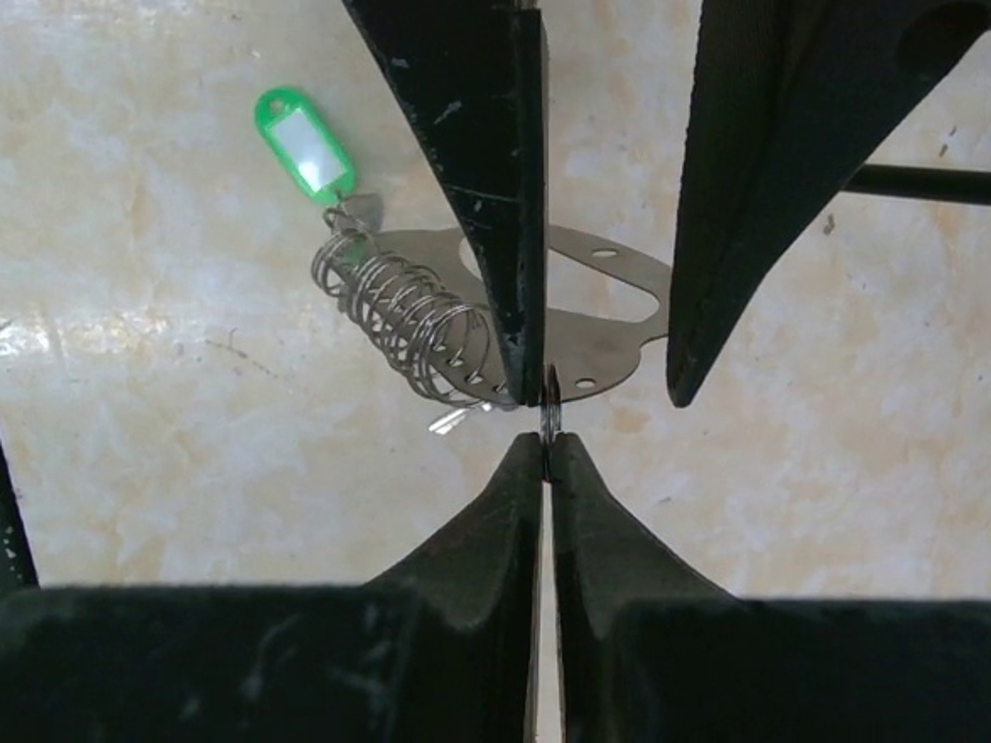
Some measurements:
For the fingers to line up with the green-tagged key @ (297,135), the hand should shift 101 mm left.
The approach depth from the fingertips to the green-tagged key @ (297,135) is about 164 mm.
